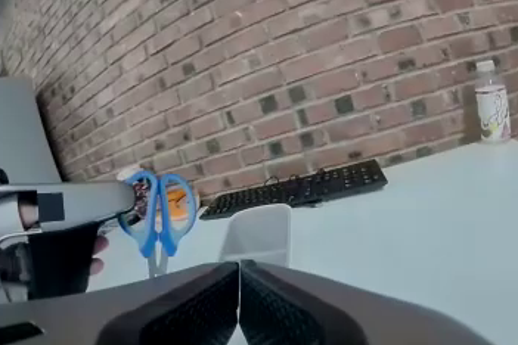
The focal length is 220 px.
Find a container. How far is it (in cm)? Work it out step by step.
Position in the image: (257, 235)
Opposite edges: (227, 229), (289, 235)
Apparent size = sqrt((289 - 227)**2 + (235 - 229)**2) = 62 px
Real size ~ 8.4 cm
Distance from the camera = focal length * real size / apparent size = 220 * 8.4 / 62 = 29.8 cm
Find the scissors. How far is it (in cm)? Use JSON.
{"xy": [154, 208], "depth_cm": 18.1}
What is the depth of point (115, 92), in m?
0.700
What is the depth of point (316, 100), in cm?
51.6
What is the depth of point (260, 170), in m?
0.604
